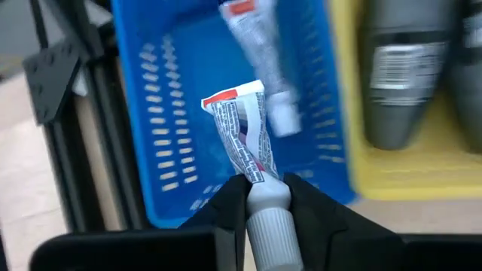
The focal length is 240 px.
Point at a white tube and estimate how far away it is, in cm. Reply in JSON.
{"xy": [235, 105], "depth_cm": 10.5}
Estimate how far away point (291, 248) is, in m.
0.074
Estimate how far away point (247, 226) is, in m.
0.080
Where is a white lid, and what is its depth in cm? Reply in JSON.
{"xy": [273, 239], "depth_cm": 7.4}
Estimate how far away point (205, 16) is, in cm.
18.9
